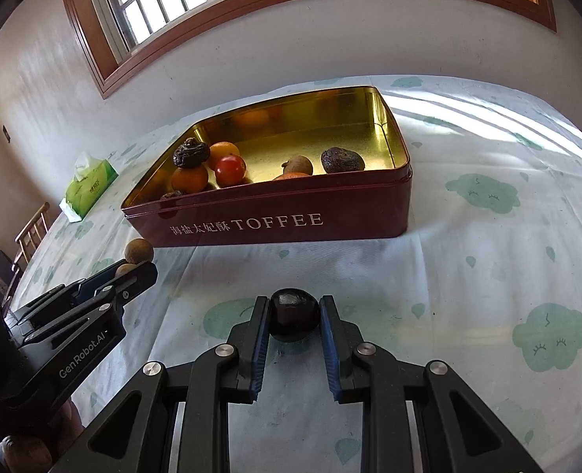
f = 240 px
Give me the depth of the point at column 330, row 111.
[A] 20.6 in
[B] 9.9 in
B
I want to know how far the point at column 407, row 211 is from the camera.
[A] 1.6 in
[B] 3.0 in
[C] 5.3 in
C
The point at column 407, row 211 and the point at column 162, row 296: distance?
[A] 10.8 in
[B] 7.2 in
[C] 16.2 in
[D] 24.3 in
B
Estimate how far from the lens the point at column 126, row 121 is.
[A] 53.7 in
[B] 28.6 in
B
